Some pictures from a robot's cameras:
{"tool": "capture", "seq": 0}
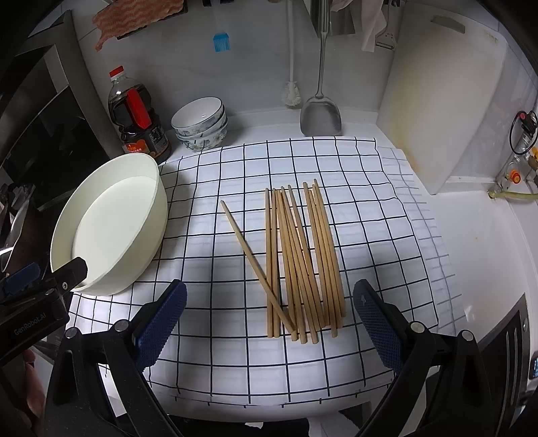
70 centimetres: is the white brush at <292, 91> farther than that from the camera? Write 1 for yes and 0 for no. 0
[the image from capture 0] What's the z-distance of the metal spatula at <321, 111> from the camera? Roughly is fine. ~37 centimetres
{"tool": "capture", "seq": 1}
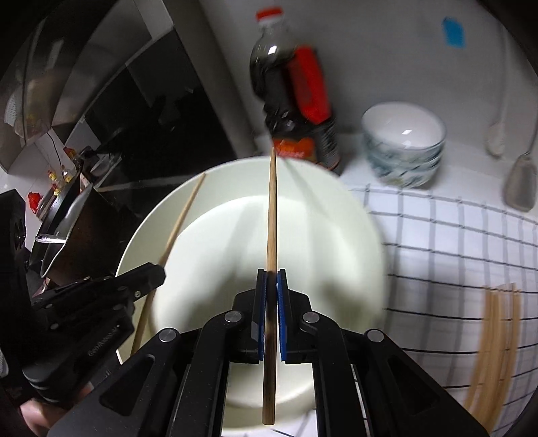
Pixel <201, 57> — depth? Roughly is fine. ~21 centimetres
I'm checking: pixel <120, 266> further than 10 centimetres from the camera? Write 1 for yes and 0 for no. 1
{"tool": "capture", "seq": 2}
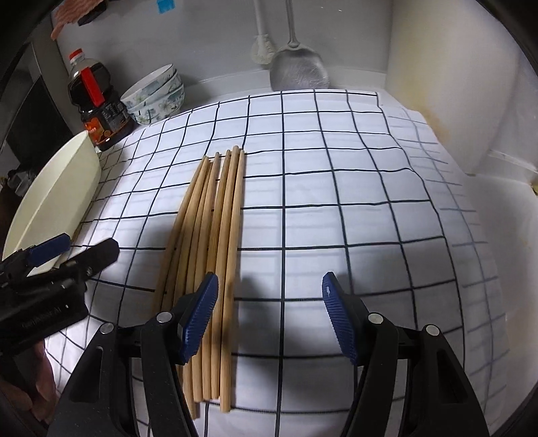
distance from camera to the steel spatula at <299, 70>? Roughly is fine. ~24 centimetres
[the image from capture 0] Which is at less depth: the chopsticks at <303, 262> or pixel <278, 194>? the chopsticks at <303, 262>
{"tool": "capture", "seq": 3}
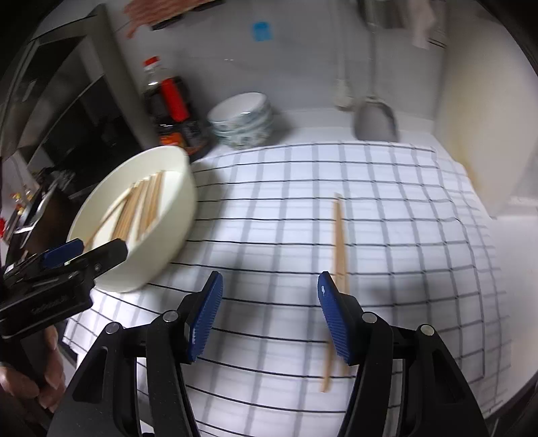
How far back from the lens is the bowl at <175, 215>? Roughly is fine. ~24 centimetres
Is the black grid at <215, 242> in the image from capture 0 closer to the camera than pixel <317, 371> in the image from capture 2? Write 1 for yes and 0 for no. 0
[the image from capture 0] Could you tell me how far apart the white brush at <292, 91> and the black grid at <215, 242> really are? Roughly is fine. ~37 centimetres
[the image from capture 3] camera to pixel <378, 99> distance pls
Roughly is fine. ~30 centimetres
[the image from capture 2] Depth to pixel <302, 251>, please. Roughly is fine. ~15 centimetres
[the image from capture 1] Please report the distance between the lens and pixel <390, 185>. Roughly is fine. ~24 centimetres
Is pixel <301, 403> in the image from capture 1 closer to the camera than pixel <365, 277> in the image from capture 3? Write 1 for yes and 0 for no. 1
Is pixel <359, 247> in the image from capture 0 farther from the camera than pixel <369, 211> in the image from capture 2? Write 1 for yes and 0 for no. 1
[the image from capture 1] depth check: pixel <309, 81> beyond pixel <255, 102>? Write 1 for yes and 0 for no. 0
